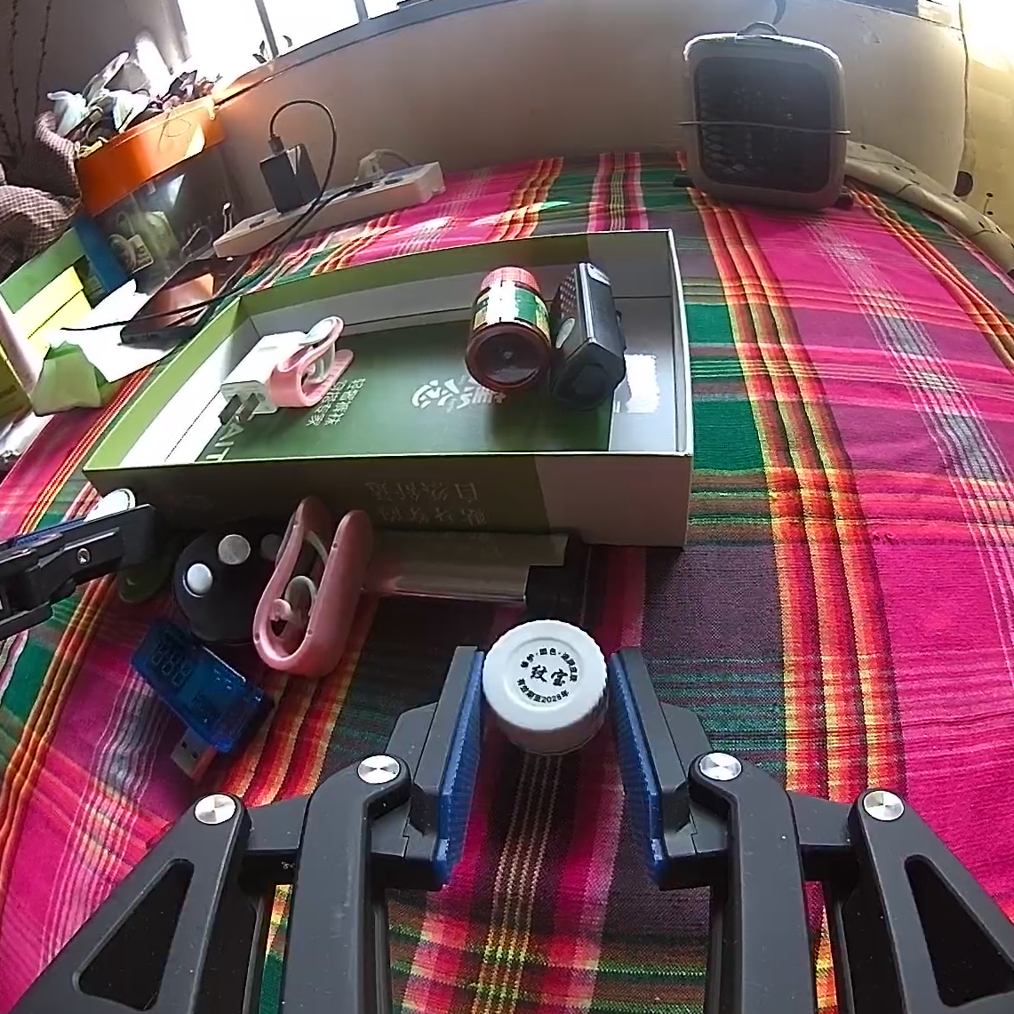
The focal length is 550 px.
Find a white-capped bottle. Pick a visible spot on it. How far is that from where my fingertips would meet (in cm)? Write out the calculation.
Where the fingertips would meet: pixel (545, 678), depth ≈ 12.9 cm
White-capped bottle: pixel (543, 687), depth ≈ 11.1 cm
Forward = object depth - fingertip depth = 11.1 - 12.9 = -1.8 cm
Right of the fingertips ≈ -0.1 cm
Down from the fingertips ≈ -0.3 cm
Distance = √(forward² + right² + down²) = √((-1.8)² + (-0.1)² + (-0.3)²) = 1.8 cm
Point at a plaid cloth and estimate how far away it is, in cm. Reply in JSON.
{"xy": [946, 554], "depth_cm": 13.1}
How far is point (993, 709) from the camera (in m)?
0.100
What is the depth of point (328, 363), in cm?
23.5
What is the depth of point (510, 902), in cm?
9.7
